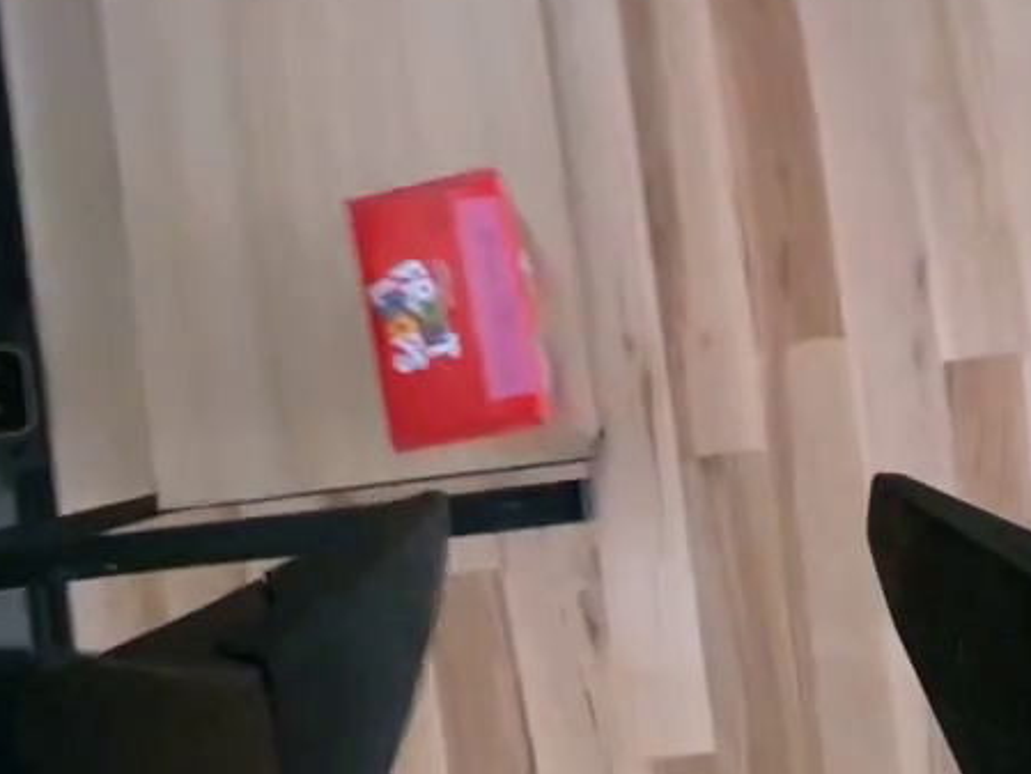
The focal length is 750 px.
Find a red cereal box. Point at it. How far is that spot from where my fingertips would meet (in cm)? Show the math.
Where the fingertips would meet: pixel (663, 507), depth ≈ 10.9 cm
Red cereal box: pixel (446, 276), depth ≈ 20.0 cm
Ahead = object depth - fingertip depth = 20.0 - 10.9 = 9.1 cm
Right of the fingertips ≈ -4.9 cm
Down from the fingertips ≈ -4.6 cm
Total distance = √(ahead² + right² + down²) = √(9.1² + (-4.9)² + (-4.6)²) = 11.3 cm
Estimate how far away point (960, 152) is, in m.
0.361
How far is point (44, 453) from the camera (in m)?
0.375
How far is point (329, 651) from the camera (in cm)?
6.9
